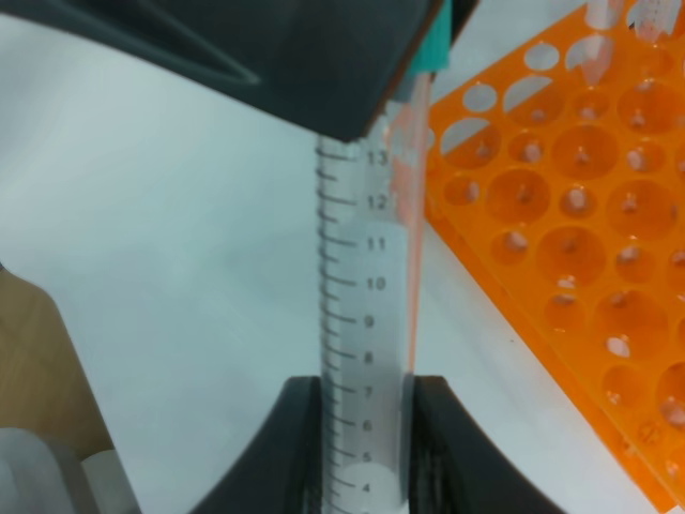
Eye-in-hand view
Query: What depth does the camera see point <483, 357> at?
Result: 12.3 inches
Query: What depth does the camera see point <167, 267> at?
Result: 14.3 inches
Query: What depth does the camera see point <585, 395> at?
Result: 11.2 inches
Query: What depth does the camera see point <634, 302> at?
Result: 10.2 inches
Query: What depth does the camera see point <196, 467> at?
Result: 12.6 inches
